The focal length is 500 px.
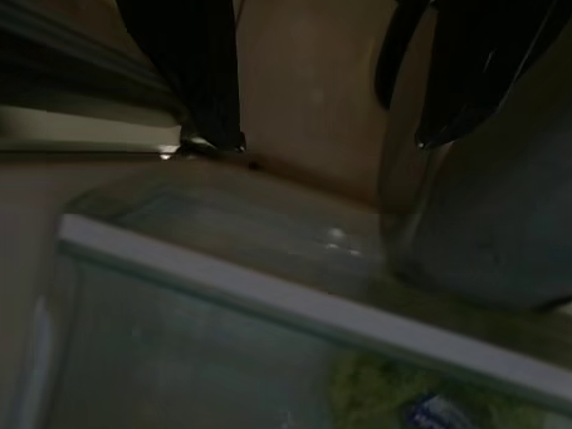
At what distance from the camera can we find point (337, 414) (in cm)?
38.6

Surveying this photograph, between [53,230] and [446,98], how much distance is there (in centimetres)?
20.0

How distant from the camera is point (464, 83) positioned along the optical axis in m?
0.084

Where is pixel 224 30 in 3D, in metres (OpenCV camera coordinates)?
(-0.011, -0.032, 0.086)

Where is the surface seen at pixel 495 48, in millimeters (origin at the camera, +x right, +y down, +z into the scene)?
(32, -26, 75)

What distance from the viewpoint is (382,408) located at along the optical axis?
37.7 cm

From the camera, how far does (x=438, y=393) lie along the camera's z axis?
0.362 meters

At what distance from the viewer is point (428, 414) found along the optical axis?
1.205 ft

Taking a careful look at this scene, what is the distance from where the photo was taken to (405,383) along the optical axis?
36.7 cm

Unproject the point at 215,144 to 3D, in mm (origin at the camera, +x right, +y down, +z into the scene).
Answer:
(-14, -14, 102)

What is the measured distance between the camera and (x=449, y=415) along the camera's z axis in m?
0.364

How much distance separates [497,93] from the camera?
0.082 metres

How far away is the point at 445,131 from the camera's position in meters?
0.096
